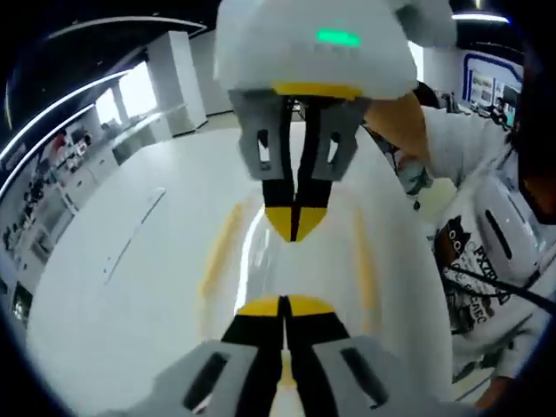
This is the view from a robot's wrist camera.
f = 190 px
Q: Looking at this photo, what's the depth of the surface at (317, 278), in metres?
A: Approx. 0.218 metres.
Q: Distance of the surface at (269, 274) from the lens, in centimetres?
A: Approx. 23.1 centimetres.
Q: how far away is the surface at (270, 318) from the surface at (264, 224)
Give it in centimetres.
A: Approx. 22.3 centimetres.
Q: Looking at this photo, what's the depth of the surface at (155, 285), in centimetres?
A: Approx. 22.7 centimetres.
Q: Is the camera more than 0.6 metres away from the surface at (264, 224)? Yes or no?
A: No.
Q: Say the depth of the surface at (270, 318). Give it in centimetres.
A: Approx. 7.9 centimetres.
